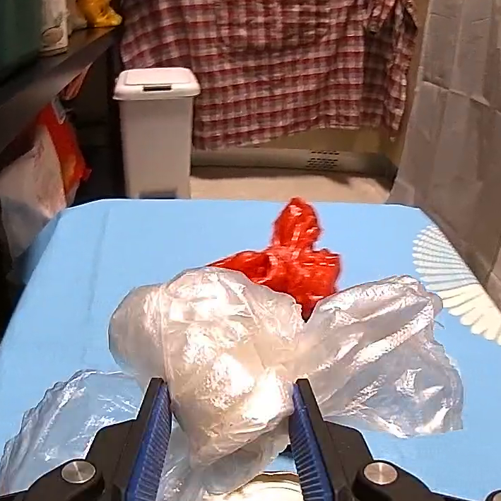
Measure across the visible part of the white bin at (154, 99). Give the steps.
Physical span ≈ 16.2 cm
Edges: (121, 132), (191, 132)
Apparent span = 191 - 121 = 70 px
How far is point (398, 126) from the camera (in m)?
1.14
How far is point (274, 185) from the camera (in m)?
1.28
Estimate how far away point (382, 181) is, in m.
1.36
